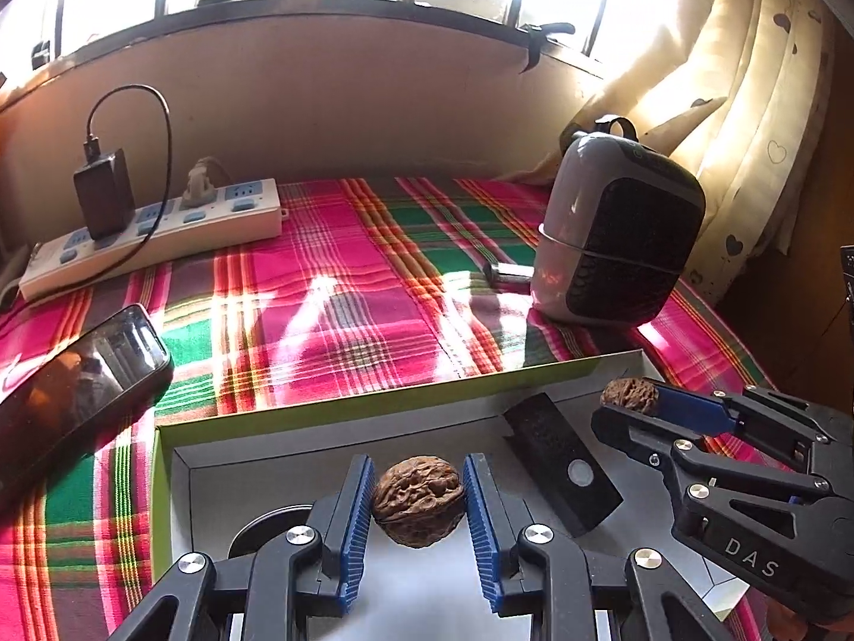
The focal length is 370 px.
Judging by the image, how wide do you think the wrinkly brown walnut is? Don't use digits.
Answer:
One inch
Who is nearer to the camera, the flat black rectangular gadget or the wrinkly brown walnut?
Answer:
The wrinkly brown walnut
